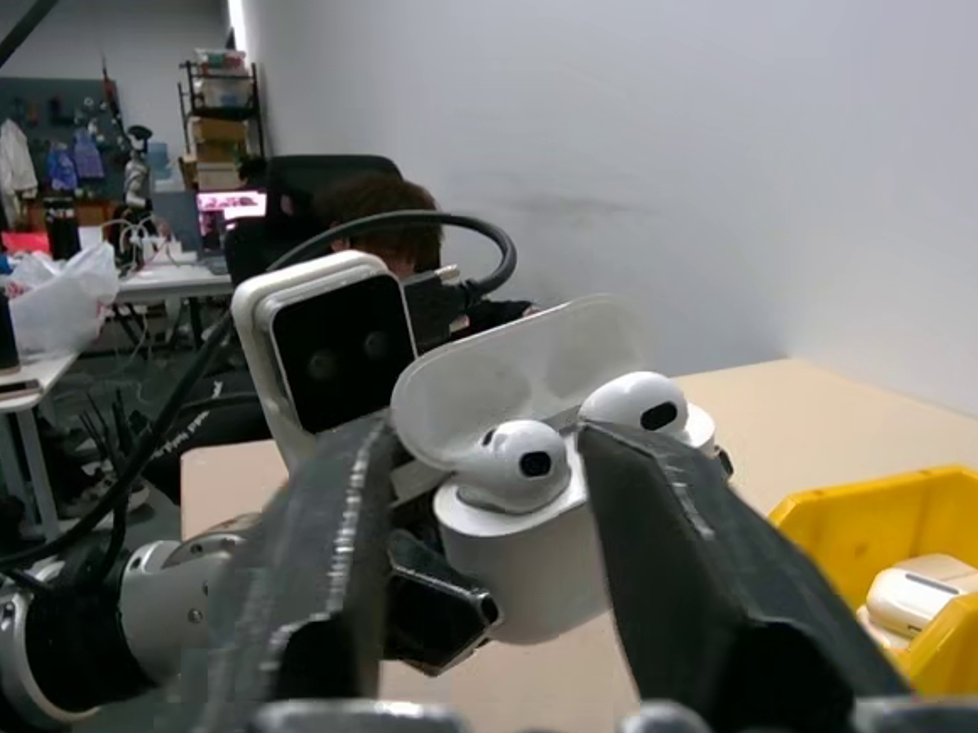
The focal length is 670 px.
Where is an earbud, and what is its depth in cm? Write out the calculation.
Pixel: (516, 472)
Endpoints: (514, 421), (514, 514)
Span in pixels = 514 - 421 = 93 px
Real span ≈ 1.8 cm
Depth = focal length × real span / span in pixels = 670 × 1.8 / 93 = 13.0 cm
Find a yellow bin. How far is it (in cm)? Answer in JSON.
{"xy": [865, 527], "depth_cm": 40.0}
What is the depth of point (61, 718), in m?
0.263
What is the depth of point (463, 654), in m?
0.142
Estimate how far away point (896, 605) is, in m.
0.365
